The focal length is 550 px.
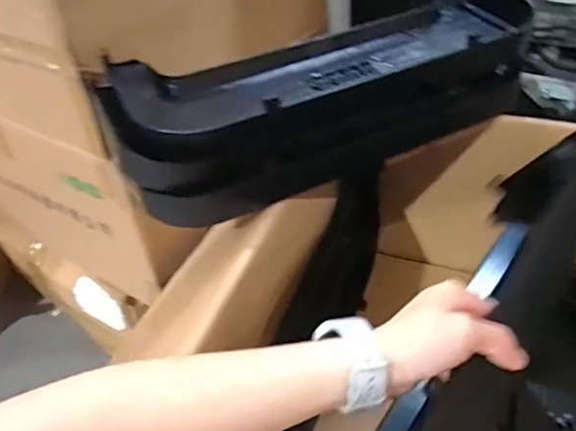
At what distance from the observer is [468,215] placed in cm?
69.7

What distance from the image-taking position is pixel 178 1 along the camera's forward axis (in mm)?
658

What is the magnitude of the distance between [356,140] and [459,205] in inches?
8.27

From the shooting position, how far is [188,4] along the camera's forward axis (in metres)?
0.667

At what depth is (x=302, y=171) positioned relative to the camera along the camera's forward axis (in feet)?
1.844

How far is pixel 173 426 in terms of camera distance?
29.2 centimetres

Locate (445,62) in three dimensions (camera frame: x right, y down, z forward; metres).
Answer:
(0.168, -0.163, 0.579)

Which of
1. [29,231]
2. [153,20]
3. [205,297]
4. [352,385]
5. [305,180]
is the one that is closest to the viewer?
[352,385]

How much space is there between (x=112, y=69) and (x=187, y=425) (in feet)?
1.422

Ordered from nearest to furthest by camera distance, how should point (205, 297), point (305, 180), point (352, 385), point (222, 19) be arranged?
point (352, 385) < point (205, 297) < point (305, 180) < point (222, 19)

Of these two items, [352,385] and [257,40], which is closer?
[352,385]

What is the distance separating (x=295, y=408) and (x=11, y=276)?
1.138 m

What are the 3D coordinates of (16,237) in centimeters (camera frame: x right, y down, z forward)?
(-53.8, 4.4, 108.2)

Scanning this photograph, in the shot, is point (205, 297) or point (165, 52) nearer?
point (205, 297)

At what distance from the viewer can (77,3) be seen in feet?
1.830

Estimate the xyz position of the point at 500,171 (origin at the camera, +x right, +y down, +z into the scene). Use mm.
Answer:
(259, -53, 664)

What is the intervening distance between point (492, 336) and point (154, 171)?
335mm

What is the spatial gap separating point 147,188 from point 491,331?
33.8cm

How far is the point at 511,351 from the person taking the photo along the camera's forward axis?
13.99 inches

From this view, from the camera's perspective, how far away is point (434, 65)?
1.880ft

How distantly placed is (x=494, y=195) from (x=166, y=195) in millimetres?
398

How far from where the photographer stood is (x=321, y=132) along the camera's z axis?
54.7 centimetres

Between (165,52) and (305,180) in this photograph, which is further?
(165,52)
